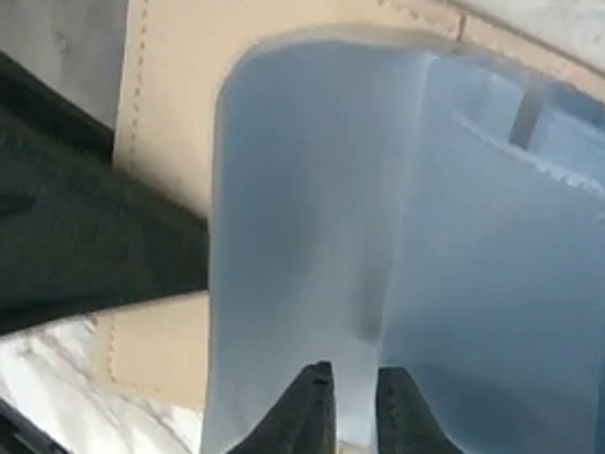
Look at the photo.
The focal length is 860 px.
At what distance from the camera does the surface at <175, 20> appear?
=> 15.5 centimeters.
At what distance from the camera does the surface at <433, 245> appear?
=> 13.3 centimeters.
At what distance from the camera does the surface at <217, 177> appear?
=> 14.9 centimeters.
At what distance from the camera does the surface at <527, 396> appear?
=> 12.8 centimeters.
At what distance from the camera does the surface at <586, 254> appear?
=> 11.8 centimeters.
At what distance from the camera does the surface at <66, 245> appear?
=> 15.8 centimeters.
